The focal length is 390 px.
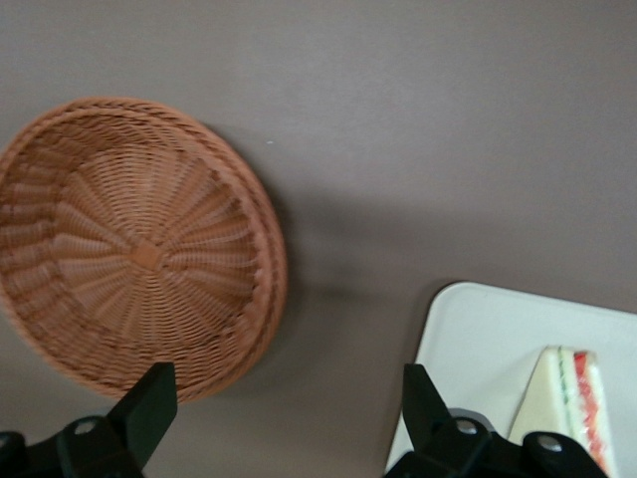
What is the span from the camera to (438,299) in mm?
382

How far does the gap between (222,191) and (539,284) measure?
0.321m

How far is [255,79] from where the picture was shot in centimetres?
35.5

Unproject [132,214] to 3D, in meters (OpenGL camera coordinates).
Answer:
(-0.188, 0.030, -0.385)

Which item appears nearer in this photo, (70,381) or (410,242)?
(410,242)

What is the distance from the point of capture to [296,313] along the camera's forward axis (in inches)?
16.01

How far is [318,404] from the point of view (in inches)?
16.99

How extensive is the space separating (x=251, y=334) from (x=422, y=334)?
0.173 meters

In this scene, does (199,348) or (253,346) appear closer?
(253,346)

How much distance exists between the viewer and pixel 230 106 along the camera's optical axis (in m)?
0.362

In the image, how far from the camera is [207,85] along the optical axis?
1.180 ft

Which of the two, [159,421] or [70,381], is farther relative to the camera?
[70,381]

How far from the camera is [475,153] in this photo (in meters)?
0.353

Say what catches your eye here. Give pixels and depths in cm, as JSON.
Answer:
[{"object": "tray", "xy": [478, 339], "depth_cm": 39.3}]

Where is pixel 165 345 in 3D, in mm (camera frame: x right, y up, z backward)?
(-168, -109, -415)

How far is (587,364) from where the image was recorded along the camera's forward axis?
0.379m

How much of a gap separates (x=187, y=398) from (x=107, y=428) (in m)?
0.303

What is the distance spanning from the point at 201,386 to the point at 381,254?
21.9 centimetres
